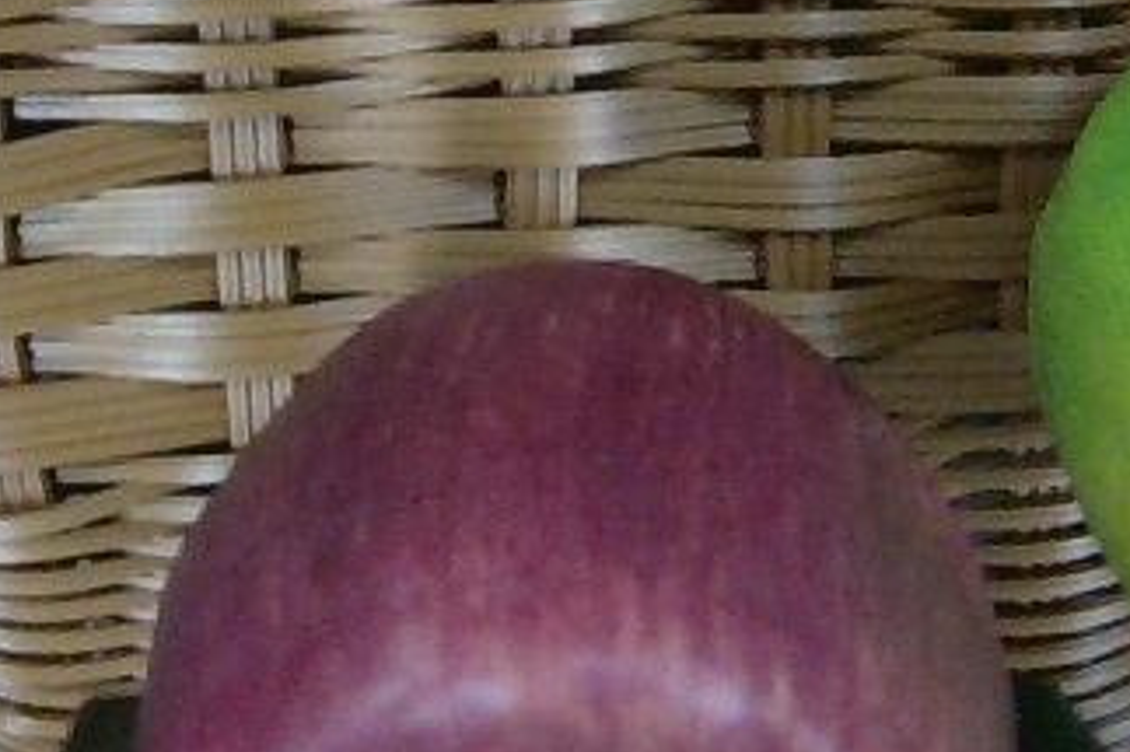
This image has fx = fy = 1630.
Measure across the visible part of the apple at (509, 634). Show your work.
Physical size ≈ 6.6 cm
Endpoints: (155, 634), (995, 634)
Size in pixels = 995 - 155 = 840 px
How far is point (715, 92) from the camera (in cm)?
19.5
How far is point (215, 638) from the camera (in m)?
0.121
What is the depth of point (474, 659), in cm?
10.8
